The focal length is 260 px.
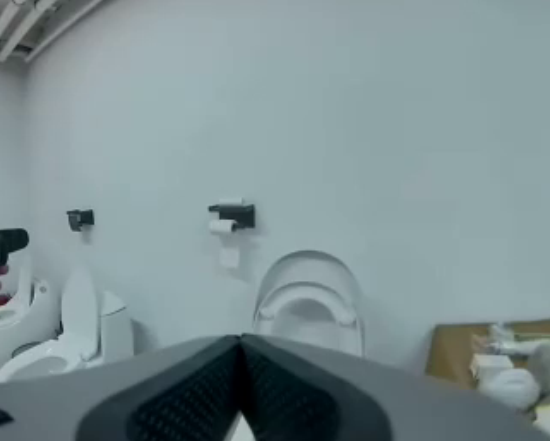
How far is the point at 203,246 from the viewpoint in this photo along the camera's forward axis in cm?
115.5

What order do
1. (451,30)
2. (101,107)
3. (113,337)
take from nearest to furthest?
1. (451,30)
2. (113,337)
3. (101,107)

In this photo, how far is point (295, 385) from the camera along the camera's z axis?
77 mm

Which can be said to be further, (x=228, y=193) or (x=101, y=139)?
(x=101, y=139)

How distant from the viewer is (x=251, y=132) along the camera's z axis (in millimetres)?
1010

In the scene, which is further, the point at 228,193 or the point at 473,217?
the point at 228,193

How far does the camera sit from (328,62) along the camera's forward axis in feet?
2.873

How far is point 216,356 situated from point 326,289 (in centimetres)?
70.8

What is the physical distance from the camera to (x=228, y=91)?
101.3cm

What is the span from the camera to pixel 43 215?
65.68 inches

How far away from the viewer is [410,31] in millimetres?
766

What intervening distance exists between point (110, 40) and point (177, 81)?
710 mm

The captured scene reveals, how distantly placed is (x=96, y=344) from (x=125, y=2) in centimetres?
197.1

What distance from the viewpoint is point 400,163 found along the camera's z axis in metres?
0.859

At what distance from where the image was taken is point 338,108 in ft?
2.933

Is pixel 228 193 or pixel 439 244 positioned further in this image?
pixel 228 193

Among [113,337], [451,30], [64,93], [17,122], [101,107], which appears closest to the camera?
[451,30]

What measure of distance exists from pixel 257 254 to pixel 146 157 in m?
0.761

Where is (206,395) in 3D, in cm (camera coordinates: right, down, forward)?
(-2.3, 6.3, 8.1)

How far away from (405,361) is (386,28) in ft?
4.149

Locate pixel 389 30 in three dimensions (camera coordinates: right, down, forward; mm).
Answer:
(441, -684, 787)

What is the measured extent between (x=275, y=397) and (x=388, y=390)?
0.040 metres

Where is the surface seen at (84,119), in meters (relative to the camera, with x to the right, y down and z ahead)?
(-1.228, -0.659, 1.340)
